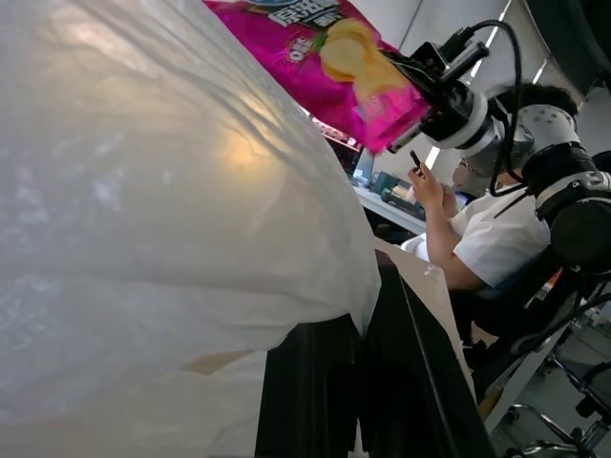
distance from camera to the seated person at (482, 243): 91.5 cm
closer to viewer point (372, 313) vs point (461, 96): point (372, 313)
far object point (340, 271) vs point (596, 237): point (596, 237)
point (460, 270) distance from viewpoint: 95.4 cm
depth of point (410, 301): 6.7 cm
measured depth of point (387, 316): 6.5 cm
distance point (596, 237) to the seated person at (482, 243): 66.8 cm
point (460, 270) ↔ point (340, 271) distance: 97.3 cm
